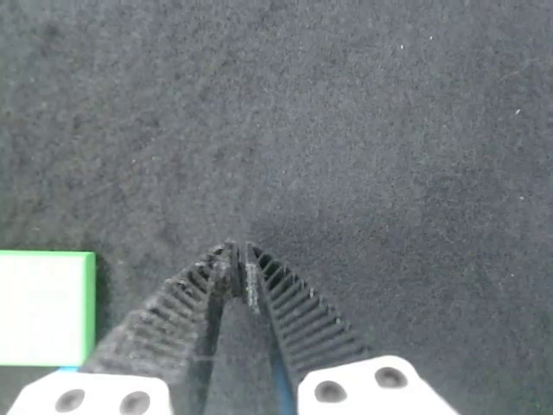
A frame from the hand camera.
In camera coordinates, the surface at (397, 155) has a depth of 13.7 centimeters.
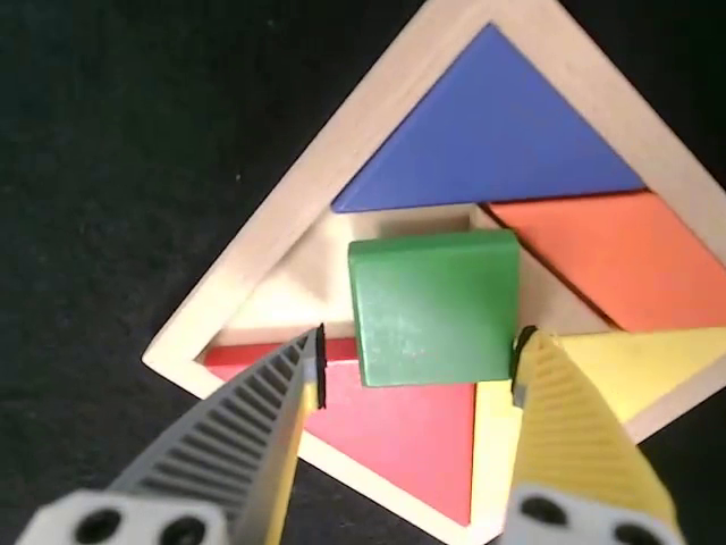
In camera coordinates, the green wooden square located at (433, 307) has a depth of 11.6 centimeters.
